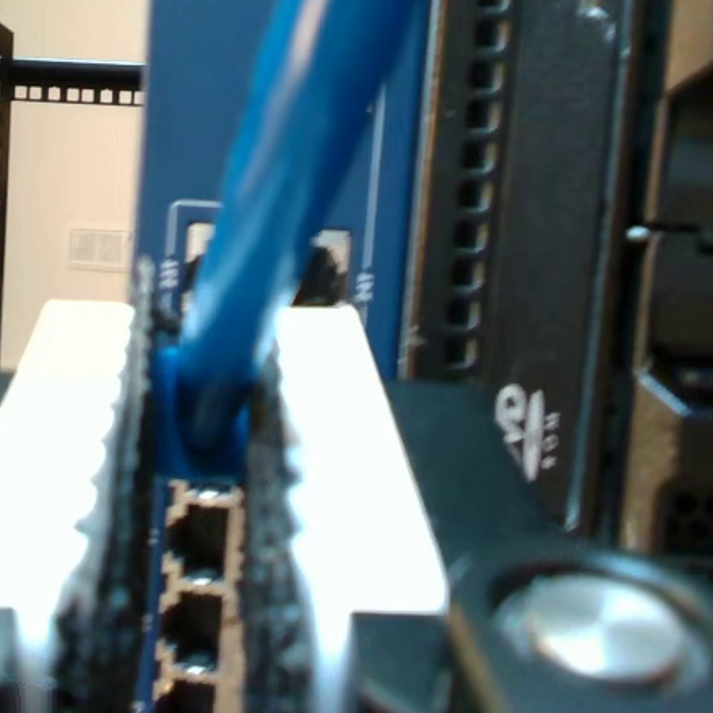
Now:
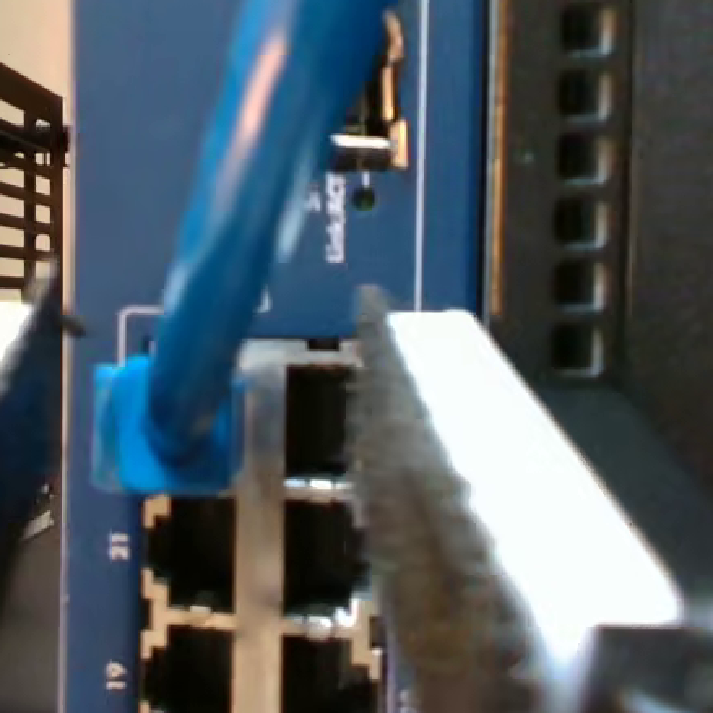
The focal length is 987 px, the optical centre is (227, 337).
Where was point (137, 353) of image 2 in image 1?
[183, 231]
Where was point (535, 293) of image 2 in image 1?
[450, 197]
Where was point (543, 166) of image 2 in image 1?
[459, 118]
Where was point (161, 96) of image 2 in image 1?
[208, 55]
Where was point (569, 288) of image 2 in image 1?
[470, 196]
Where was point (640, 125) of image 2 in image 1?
[518, 97]
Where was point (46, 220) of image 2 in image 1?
out of view
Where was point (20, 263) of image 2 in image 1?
out of view
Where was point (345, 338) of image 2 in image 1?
[324, 226]
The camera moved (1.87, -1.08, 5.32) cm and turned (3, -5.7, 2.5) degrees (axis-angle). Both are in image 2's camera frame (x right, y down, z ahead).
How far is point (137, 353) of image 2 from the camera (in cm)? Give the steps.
Same point in image 1: (183, 231)
Lens distortion: small
Corrected for the turn = (183, 231) rotated by (-3, 5.7, -2.5) degrees = (278, 283)
Shift in x = 278 - 137 = 141 px
Pixels from centre = 278 - 227 = 51 px
Depth = (focal length * move right - pixels from centre * move ahead) / shift = (987 * 1.87 - 51 * 5.32) / 141 = (1845.69 - 271.32) / 141 = 1574.37 / 141 = 11.2 cm
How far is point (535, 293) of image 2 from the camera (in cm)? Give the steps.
Same point in image 1: (450, 197)
Lens distortion: small
Corrected for the turn = (450, 197) rotated by (-3, 5.7, -2.5) degrees = (549, 234)
Shift in y = 234 - 293 = -59 px
Pixels from centre = 234 - 337 = -103 px
Depth = (focal length * move down - pixels from centre * move ahead) / shift = (987 * (-1.08) - (-103) * 5.32) / (-59) = (-1065.96 - (-547.96)) / (-59) = -518 / (-59) = 8.8 cm
